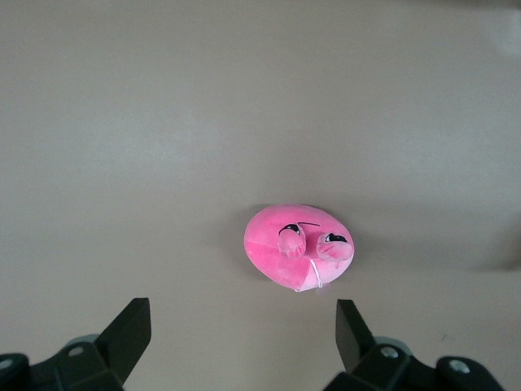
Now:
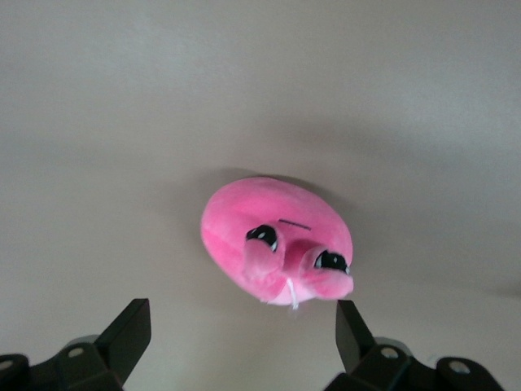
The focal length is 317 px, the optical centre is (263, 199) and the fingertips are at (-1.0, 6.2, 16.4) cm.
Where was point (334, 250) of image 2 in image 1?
[337, 234]
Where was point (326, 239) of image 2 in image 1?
[331, 230]
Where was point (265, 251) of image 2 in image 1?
[293, 233]
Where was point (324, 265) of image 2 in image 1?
[331, 239]
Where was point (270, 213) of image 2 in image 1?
[292, 219]
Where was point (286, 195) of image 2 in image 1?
[300, 208]
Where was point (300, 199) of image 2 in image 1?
[310, 210]
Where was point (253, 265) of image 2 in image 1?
[287, 242]
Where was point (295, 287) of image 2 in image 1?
[317, 266]
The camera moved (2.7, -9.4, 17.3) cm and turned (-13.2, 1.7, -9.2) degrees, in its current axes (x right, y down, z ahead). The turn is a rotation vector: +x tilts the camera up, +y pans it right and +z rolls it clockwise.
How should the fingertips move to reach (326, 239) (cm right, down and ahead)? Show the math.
Same point in image 1: (331, 230)
Lens distortion: small
Without the rotation = (331, 230) rotated by (13.2, -1.7, 9.2) degrees = (321, 167)
Shift in y = 167 − 239 = -72 px
Pixels from centre = 167 − 199 = -32 px
Depth = (focal length × move down − pixels from centre × move ahead) ÷ shift = (317 × (-9.4) − (-32) × 17.3) ÷ (-72) = (-2979.8 − (-553.6)) ÷ (-72) = -2426.2 ÷ (-72) = 33.7 cm
Right of the camera = (x − centre x) × depth ÷ focal length = (326 − 263) × 33.7 ÷ 317 = 6.7 cm
Down from the camera = (y − centre y) × depth ÷ focal length = (239 − 199) × 33.7 ÷ 317 = 4.3 cm
From the fingertips = (right, down, depth) − fingertips = (6.7, 4.3, 33.7) − (-1.0, 6.2, 16.4) = (7.7, -1.9, 17.3) cm
Between the fingers? no
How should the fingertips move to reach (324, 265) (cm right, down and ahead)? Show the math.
Same point in image 1: (331, 239)
Lens distortion: small
Without the rotation = (331, 239) rotated by (13.2, -1.7, 9.2) degrees = (320, 175)
Shift in y = 175 − 265 = -90 px
Pixels from centre = 175 − 199 = -24 px
Depth = (focal length × move down − pixels from centre × move ahead) ÷ shift = (317 × (-9.4) − (-24) × 17.3) ÷ (-90) = (-2979.8 − (-415.2)) ÷ (-90) = -2564.6 ÷ (-90) = 28.5 cm
Right of the camera = (x − centre x) × depth ÷ focal length = (324 − 263) × 28.5 ÷ 317 = 5.5 cm
Down from the camera = (y − centre y) × depth ÷ focal length = (265 − 199) × 28.5 ÷ 317 = 5.9 cm
From the fingertips = (right, down, depth) − fingertips = (5.5, 5.9, 28.5) − (-1.0, 6.2, 16.4) = (6.5, -0.3, 12.1) cm
Between the fingers? no
